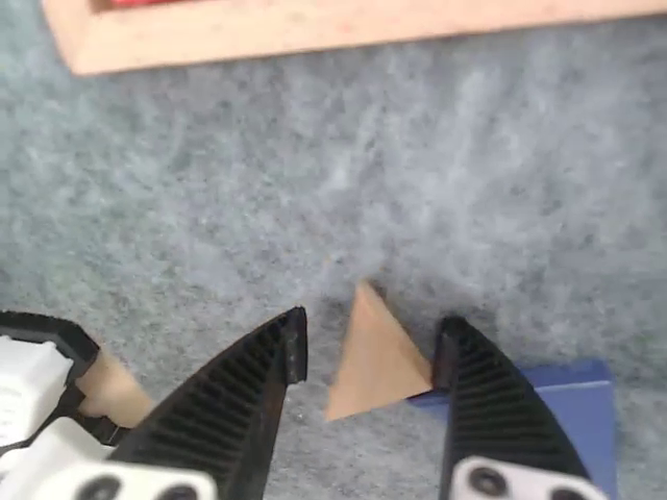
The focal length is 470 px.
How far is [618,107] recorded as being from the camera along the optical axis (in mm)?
81

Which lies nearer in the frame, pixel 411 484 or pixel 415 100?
pixel 415 100

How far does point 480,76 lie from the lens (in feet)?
0.270

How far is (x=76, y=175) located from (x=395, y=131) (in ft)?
0.246

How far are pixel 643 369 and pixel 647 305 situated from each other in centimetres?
1.8

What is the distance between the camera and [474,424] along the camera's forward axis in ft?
0.285

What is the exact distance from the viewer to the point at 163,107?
0.096 m

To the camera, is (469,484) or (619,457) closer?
(469,484)

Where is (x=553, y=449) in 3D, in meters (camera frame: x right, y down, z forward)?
(0.036, 0.035, 0.082)

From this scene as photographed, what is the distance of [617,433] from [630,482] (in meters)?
0.021

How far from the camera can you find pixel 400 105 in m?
0.087

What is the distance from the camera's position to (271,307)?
120 millimetres

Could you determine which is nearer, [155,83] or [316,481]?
[155,83]

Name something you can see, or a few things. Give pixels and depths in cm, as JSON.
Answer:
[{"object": "small tan triangle", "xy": [373, 359], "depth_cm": 12.1}, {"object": "wooden tray", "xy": [313, 36], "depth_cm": 7.7}, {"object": "grey carpet", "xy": [500, 188], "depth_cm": 9.2}]

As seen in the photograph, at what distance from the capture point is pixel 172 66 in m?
0.091

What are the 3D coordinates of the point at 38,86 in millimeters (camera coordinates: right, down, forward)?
(-65, -35, 100)

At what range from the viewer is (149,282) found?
0.124 metres
